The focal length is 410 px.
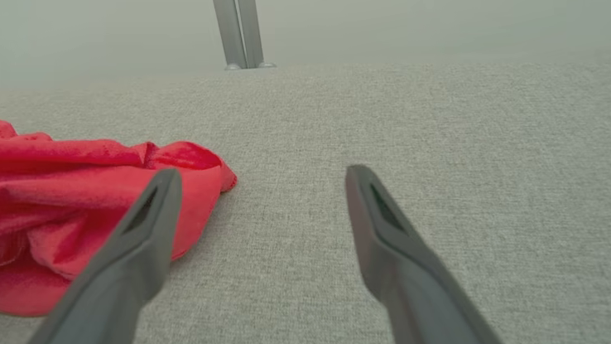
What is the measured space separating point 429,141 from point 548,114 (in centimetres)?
9.3

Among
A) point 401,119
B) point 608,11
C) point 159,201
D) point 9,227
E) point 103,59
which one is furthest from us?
point 103,59

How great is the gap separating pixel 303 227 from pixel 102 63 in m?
0.720

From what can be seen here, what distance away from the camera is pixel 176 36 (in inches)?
28.83

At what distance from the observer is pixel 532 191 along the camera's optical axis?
24.9 cm

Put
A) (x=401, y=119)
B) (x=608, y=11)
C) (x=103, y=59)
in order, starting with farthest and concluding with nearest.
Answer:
(x=103, y=59)
(x=608, y=11)
(x=401, y=119)

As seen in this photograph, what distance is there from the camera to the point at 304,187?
0.856 ft

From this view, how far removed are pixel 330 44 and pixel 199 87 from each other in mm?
389

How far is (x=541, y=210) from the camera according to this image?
0.781 ft

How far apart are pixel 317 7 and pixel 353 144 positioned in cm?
47.7

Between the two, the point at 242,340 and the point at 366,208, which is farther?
the point at 242,340

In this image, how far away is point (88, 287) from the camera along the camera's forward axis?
0.224 ft

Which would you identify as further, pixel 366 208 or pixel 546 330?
pixel 546 330

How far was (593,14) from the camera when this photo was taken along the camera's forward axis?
2.239 feet

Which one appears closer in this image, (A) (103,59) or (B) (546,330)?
(B) (546,330)

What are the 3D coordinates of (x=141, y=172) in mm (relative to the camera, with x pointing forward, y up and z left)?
(235, 0, 98)

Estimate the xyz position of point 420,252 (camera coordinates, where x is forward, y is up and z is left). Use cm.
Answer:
(8.5, -1.6, -2.2)

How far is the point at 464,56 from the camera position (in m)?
0.407

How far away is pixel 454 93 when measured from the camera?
346 millimetres

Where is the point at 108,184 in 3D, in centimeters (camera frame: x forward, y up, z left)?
(20.5, -0.7, 10.4)

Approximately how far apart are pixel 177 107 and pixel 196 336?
230 millimetres

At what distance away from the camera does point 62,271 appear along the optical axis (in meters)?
0.193

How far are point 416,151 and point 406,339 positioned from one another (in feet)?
0.720
